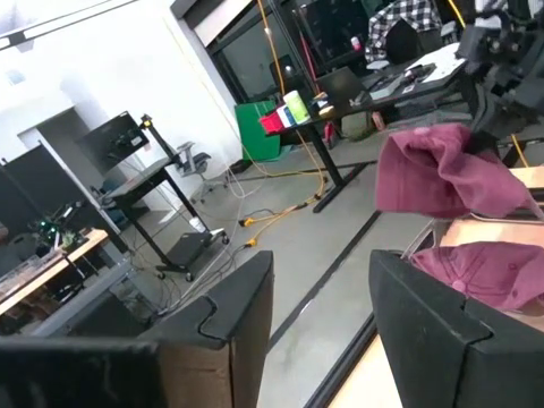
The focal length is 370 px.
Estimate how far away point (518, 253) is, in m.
0.429
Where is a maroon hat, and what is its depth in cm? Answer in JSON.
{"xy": [462, 188], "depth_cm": 40.8}
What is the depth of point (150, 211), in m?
4.346
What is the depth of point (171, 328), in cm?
6.3
